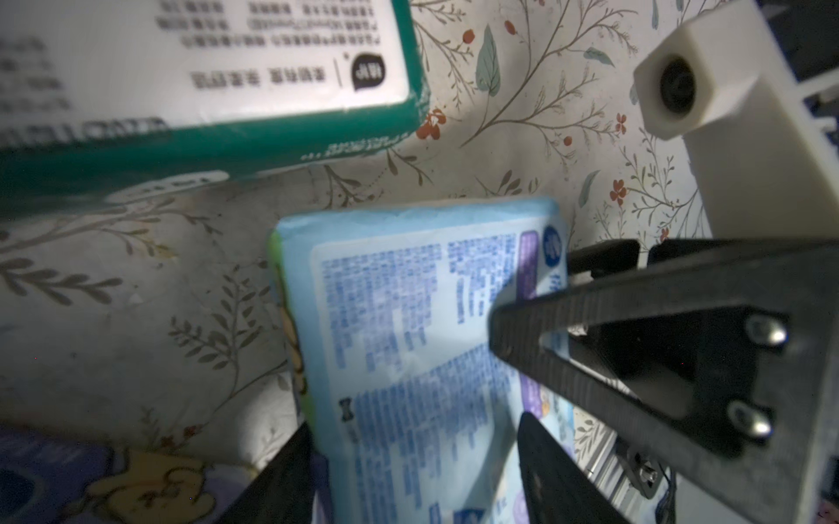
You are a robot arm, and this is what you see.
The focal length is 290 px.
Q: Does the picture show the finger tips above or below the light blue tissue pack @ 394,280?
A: below
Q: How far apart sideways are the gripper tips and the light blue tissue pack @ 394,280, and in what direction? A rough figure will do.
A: 6 mm to the left
